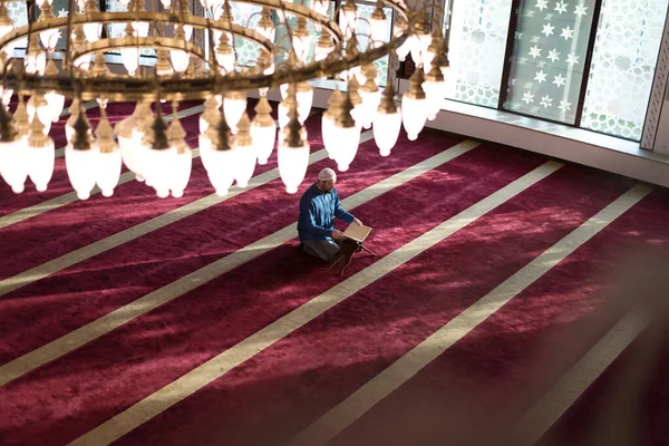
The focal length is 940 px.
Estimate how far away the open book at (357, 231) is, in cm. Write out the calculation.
Endpoints: (345, 228), (368, 236)
Real size ≈ 17.1 cm
Size in pixels = √((368 - 345)² + (236 - 228)²) = 24 px
Distance = focal length × real size / size in pixels = 940 × 17.1 / 24 = 669.8 cm
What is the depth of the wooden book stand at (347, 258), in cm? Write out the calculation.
Endpoints: (328, 268), (365, 246)
Real size ≈ 30.0 cm
Size in pixels = √((365 - 328)² + (268 - 246)²) = 43 px
Distance = focal length × real size / size in pixels = 940 × 30.0 / 43 = 655.8 cm
